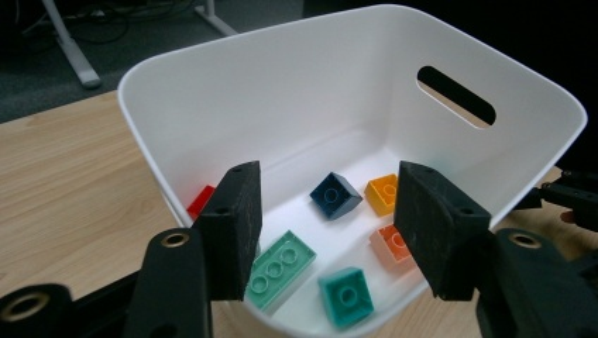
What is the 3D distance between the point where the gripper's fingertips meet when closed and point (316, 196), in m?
0.176

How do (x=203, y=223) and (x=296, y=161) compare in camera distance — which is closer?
(x=203, y=223)

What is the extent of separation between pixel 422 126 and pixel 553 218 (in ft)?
0.602

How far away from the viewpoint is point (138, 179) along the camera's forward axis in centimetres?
29.5

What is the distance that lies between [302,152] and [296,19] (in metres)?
1.936

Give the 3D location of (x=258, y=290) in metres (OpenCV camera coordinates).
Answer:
(-0.027, 0.086, 0.214)

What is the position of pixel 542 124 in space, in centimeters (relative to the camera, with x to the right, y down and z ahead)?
(18.2, -3.3, 22.6)

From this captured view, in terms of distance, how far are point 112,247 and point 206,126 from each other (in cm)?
13.0

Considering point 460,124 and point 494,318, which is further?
point 460,124

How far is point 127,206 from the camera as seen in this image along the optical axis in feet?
0.905

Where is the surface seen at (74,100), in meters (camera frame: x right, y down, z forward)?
(-0.924, -0.281, 1.250)

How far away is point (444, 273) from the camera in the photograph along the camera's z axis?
0.075 m

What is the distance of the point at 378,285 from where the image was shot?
0.832 feet

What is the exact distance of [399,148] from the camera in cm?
34.7

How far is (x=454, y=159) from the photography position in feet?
0.975

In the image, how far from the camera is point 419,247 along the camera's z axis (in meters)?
0.088

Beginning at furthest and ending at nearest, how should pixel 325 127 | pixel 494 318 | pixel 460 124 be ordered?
1. pixel 325 127
2. pixel 460 124
3. pixel 494 318

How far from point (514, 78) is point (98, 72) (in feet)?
5.305

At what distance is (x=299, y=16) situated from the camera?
2046 millimetres

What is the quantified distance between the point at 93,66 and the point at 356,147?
5.002 feet

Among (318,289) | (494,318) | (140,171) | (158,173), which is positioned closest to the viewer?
(494,318)

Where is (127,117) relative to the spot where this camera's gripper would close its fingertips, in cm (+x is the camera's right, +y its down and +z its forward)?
(-9.1, -3.1, 3.0)

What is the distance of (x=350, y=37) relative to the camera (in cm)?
27.1

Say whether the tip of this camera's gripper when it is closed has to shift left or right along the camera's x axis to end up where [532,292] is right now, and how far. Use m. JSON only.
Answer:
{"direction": "right", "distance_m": 0.030}

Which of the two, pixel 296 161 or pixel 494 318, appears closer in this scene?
pixel 494 318

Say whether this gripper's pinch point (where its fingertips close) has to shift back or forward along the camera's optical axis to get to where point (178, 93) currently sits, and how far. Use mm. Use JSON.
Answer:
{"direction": "forward", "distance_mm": 85}

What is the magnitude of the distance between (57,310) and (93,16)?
2.102 m
